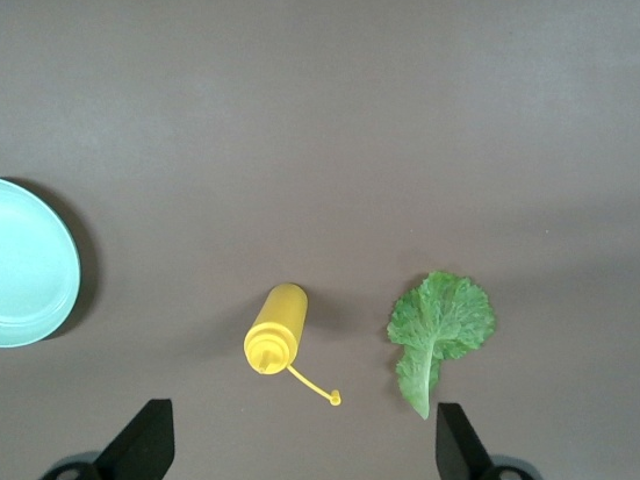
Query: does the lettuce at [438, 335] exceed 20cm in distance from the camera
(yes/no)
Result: Yes.
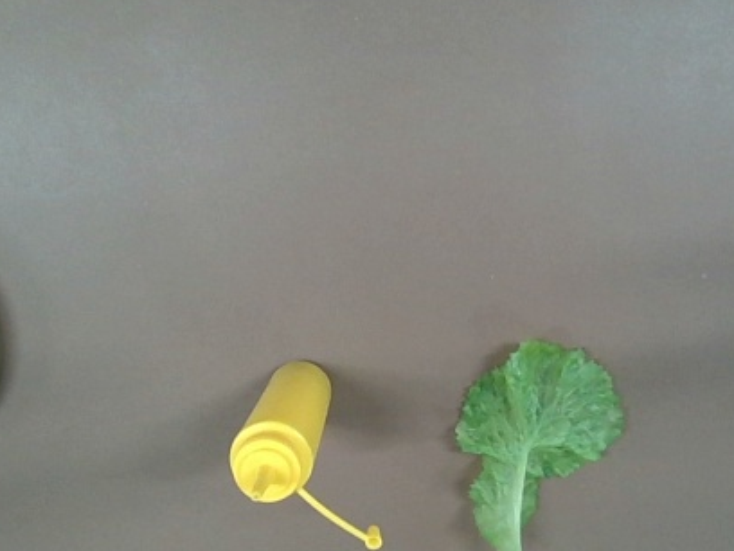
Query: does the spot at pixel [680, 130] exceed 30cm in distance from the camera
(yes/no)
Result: Yes.
